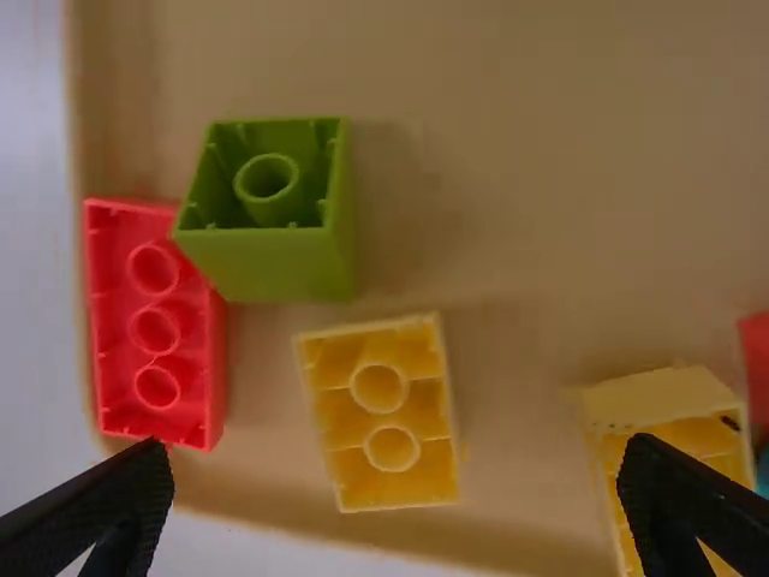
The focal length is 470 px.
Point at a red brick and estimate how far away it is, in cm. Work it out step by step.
Pixel: (153, 329)
Opposite edges: (90, 328), (223, 320)
Size in the image = sqrt((223 - 90)^2 + (328 - 320)^2) = 133 px
True size ≈ 3.5 cm
Depth = focal length * true size / size in the image = 470 * 3.5 / 133 = 12.4 cm
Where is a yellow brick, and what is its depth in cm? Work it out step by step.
Pixel: (379, 416)
Opposite edges: (317, 426), (450, 406)
Size in the image = sqrt((450 - 317)^2 + (426 - 406)^2) = 134 px
True size ≈ 3.2 cm
Depth = focal length * true size / size in the image = 470 * 3.2 / 134 = 11.2 cm
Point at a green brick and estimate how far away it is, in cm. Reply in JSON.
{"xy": [270, 209], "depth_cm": 9.8}
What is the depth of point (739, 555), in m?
0.064
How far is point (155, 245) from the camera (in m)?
0.116
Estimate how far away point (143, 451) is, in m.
0.085
